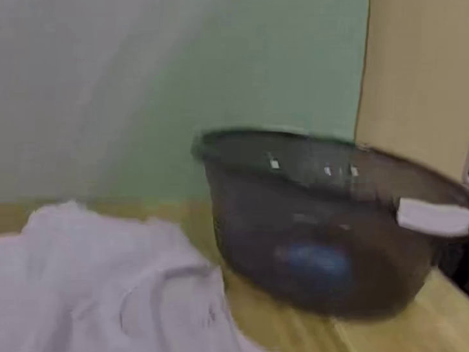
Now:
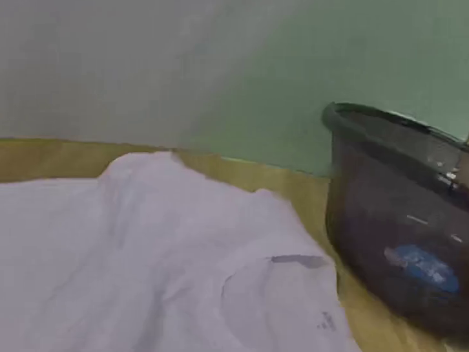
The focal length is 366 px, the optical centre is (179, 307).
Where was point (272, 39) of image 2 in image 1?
[158, 84]
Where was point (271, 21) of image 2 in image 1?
[155, 68]
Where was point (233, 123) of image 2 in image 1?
[136, 165]
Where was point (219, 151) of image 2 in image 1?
[128, 192]
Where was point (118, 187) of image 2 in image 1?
[35, 236]
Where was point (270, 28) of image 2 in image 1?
[155, 75]
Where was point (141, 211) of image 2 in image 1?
[54, 253]
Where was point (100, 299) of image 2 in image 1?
[22, 326]
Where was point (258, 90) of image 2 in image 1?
[152, 132]
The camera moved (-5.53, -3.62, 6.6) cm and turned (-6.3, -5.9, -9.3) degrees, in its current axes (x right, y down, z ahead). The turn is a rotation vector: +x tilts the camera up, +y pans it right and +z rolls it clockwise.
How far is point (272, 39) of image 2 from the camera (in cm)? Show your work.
Same point in image 1: (158, 84)
Lens distortion: too large to triangulate
Depth by eye ≈ 45.6 cm
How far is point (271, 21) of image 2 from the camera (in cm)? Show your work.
Same point in image 1: (155, 68)
Lens distortion: too large to triangulate
Depth by eye ≈ 43.7 cm
